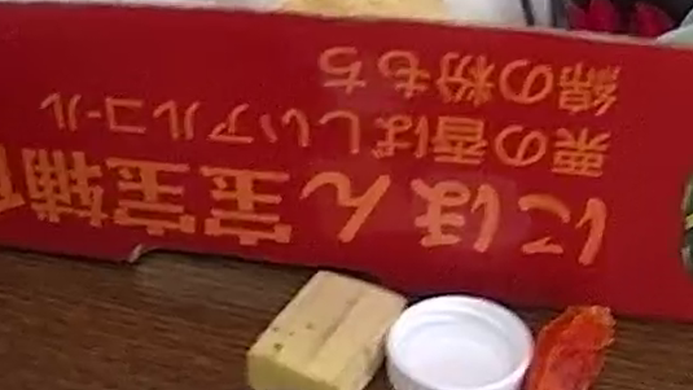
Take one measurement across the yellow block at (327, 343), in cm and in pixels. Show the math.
Actual size ≈ 2.5 cm
Edge pixels: (272, 320), (381, 365)
Size in the image = sqrt((381 - 272)^2 + (365 - 320)^2) = 118 px
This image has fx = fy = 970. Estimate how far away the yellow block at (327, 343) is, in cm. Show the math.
Depth = focal length * actual size / size in the image = 970 * 2.5 / 118 = 20.6 cm
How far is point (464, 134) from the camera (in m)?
0.195
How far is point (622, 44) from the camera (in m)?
0.176
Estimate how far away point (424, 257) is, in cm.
21.6
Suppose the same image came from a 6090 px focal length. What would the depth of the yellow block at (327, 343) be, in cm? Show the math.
Depth = focal length * actual size / size in the image = 6090 * 2.5 / 118 = 129.0 cm
